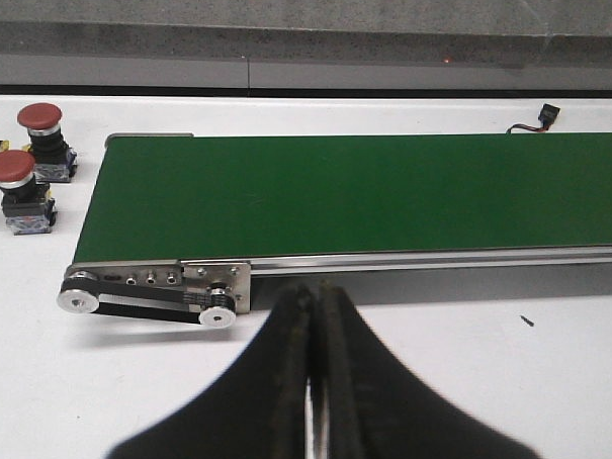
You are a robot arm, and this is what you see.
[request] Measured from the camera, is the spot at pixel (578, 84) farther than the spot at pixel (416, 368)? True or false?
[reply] true
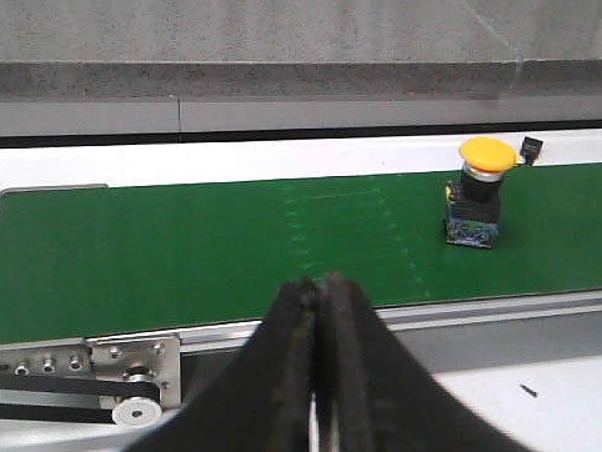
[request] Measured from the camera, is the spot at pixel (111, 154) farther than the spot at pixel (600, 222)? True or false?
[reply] true
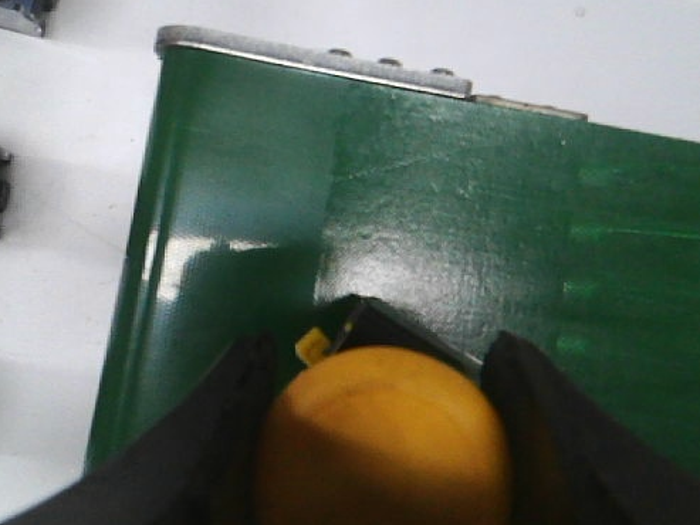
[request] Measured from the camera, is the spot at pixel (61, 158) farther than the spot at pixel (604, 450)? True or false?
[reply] true
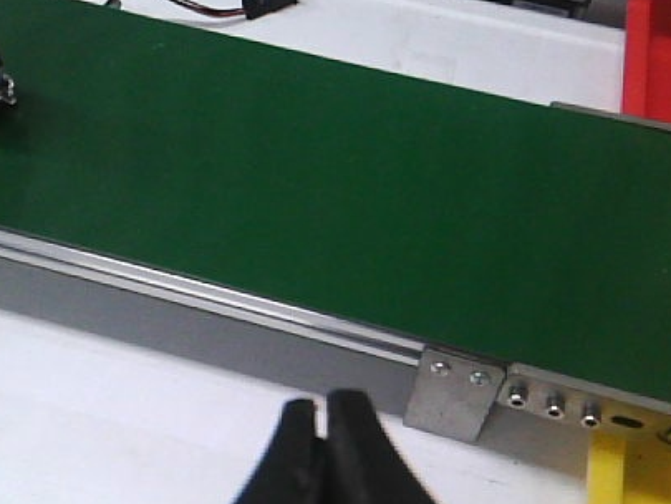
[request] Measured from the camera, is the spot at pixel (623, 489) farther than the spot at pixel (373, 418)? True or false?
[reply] true
